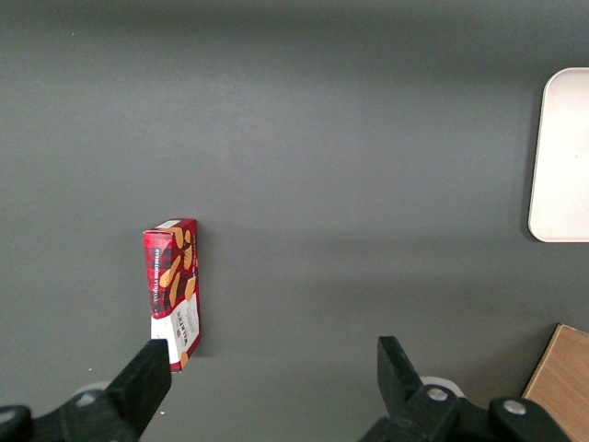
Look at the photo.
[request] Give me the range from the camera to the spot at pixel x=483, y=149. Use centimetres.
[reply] 53.2 cm
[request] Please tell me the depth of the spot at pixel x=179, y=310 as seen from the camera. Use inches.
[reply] 19.4 in
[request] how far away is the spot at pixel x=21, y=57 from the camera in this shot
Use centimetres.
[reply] 50.2 cm
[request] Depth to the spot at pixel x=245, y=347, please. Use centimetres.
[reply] 57.6 cm
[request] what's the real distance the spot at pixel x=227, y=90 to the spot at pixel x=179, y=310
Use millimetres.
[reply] 319 mm
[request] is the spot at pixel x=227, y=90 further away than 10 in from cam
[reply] Yes
